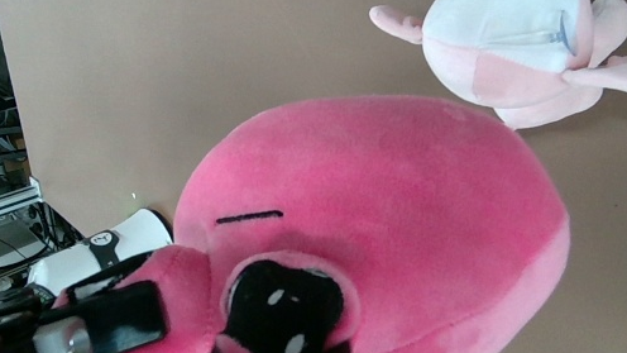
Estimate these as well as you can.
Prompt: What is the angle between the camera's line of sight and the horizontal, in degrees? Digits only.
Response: 44

